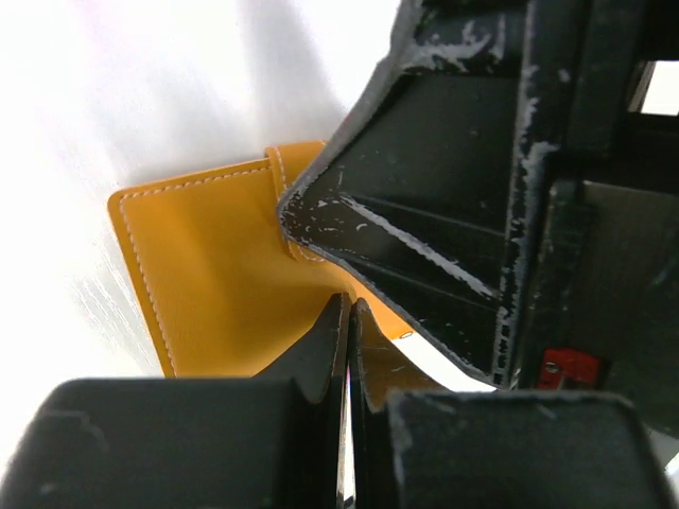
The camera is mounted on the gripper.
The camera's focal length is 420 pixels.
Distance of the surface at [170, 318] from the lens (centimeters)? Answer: 12.7 centimeters.
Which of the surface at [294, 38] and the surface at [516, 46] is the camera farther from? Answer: The surface at [294, 38].
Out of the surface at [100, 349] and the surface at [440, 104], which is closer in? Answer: The surface at [440, 104].
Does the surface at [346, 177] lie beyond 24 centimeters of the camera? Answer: No.
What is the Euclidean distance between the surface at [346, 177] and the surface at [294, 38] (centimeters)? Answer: 7.6 centimeters.
